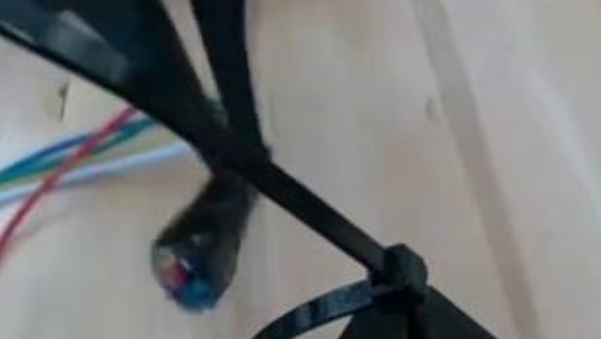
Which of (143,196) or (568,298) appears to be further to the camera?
(143,196)

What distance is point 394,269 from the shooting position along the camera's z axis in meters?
0.103

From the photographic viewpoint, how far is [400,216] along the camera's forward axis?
0.276 metres

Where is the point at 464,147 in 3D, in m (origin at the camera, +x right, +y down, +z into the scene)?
(0.076, -0.010, 0.287)

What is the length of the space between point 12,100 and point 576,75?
13.61 inches

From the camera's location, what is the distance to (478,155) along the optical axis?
0.282 metres

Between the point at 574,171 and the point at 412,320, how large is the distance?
0.661 feet

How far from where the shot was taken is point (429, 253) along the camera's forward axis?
260 millimetres

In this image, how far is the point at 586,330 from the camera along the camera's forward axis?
218mm

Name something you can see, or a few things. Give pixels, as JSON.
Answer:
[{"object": "thin dark zip tie", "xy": [296, 328]}]

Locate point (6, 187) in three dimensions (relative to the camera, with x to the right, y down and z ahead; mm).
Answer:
(-167, 11, 377)

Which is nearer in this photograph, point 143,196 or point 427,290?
point 427,290

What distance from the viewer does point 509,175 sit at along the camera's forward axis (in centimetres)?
27.0

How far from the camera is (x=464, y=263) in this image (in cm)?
25.1

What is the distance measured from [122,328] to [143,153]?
0.106 meters

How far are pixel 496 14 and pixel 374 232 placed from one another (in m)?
0.144

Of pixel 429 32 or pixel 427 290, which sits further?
pixel 429 32

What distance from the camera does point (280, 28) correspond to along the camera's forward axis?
38.8 cm
